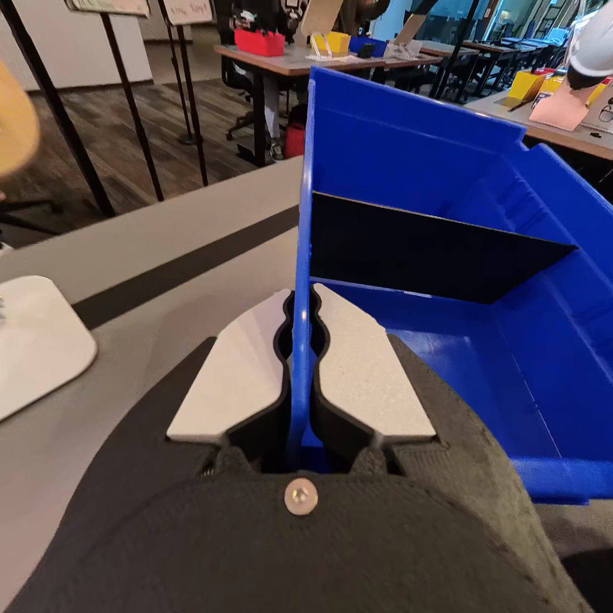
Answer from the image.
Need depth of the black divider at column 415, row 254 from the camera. ~19.9 centimeters
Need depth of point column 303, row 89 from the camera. ~192.5 centimeters
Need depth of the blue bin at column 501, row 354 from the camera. ~21.6 centimeters
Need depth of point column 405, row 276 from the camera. ~21.8 centimeters
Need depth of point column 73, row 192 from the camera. ~183.0 centimeters
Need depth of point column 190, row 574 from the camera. ~3.9 centimeters
